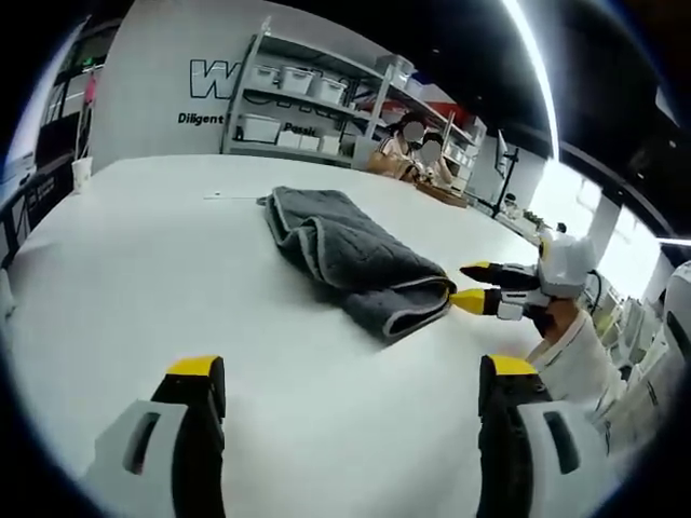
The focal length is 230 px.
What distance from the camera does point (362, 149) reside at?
174.1 centimetres

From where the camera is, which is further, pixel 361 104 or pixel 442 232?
pixel 361 104

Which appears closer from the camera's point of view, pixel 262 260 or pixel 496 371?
pixel 496 371

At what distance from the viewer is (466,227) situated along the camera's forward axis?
33.46 inches

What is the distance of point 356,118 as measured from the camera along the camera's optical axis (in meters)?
2.657

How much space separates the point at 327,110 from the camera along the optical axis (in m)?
2.474

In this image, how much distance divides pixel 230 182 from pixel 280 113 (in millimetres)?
2357

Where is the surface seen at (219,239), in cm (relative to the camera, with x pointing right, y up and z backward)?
(-17.9, 2.8, -27.9)

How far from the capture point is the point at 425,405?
15.5 centimetres

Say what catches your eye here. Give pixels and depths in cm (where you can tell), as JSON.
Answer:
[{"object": "dark grey towel", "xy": [348, 257], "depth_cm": 22.5}, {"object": "white table", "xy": [151, 259]}, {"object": "sleeve", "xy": [568, 350]}]

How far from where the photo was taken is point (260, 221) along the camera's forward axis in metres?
0.360

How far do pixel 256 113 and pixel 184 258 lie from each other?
2.611 m

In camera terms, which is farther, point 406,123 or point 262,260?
point 406,123

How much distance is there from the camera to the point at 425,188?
4.450 feet

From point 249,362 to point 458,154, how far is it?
14.927 feet

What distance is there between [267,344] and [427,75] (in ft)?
15.215

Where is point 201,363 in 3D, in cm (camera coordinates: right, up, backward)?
(-6.5, -4.5, -7.7)

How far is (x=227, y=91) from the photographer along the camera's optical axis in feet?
5.578
